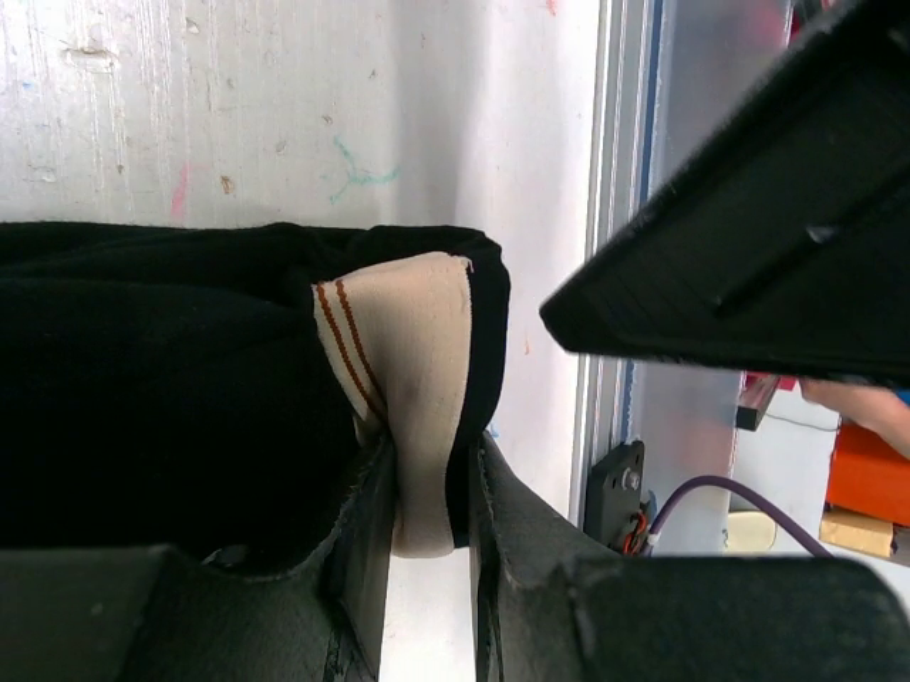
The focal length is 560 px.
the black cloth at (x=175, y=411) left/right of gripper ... Left.
